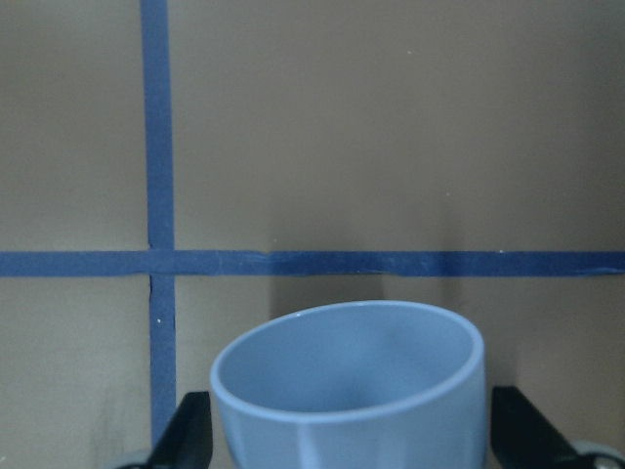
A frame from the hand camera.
Measured in 3D, the distance from the cup at (349, 385) to the point at (31, 279) is 129 mm.
The camera sees the cup at (349, 385) at a depth of 167 mm.
The picture puts the point at (269, 383) at a depth of 163 mm.
The segment joining the point at (486, 239) and the point at (153, 148) has a length of 132 mm.
